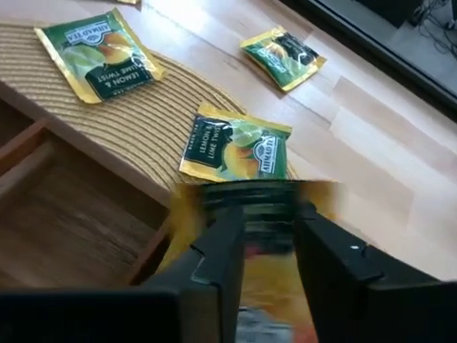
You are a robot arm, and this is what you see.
(1) The yellow-green sachet - right of the hand or not?
Solution: no
(2) up or down in the cam view to aim at the yellow-green sachet
Solution: up
(3) tcp to the yellow-green sachet along the approach axis, how far
Solution: 14.4 centimeters
